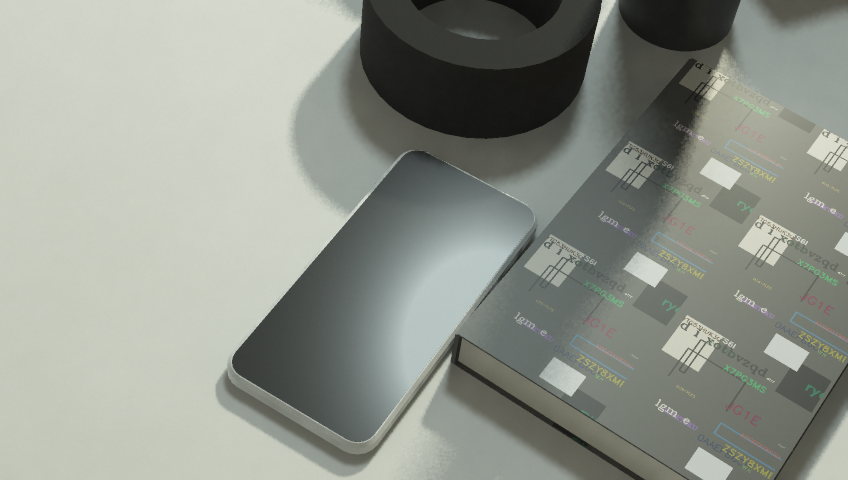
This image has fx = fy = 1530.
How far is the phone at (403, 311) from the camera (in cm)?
69.4
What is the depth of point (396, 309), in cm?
65.2
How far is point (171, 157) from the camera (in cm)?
70.3
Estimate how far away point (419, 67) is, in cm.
69.8
